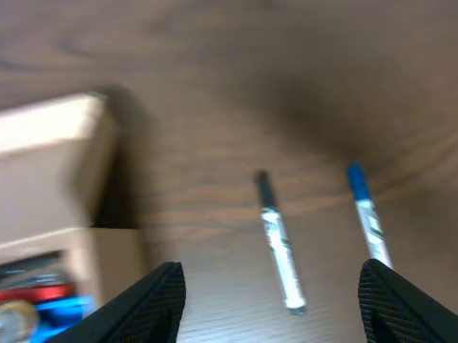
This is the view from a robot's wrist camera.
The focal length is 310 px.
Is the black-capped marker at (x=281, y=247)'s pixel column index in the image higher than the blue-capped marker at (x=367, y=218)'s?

no

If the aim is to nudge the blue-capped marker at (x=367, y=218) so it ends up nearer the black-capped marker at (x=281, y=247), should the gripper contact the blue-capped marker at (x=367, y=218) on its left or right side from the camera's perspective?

right

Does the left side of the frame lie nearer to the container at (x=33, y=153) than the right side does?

yes

